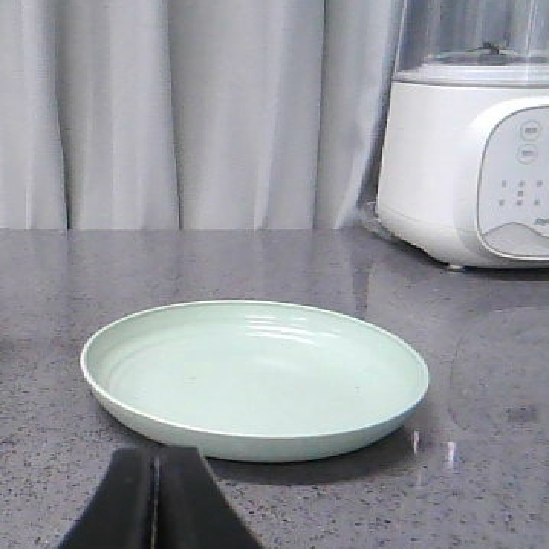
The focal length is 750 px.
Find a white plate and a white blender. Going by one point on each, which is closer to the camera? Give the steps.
White plate: at (239, 380), depth ≈ 45.8 cm
White blender: at (517, 142), depth ≈ 63.1 cm
Depths: 45.8 < 63.1
Closer: white plate
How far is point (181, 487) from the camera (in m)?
0.101
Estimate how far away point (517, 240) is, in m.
0.661
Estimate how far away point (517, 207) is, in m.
0.650
